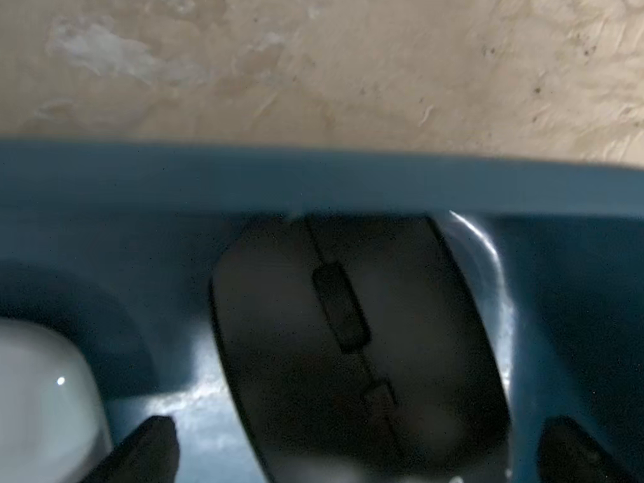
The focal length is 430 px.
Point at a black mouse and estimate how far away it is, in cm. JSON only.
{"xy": [360, 367], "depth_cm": 8.7}
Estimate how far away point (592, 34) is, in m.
0.110
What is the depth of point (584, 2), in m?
0.108
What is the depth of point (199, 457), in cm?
10.9
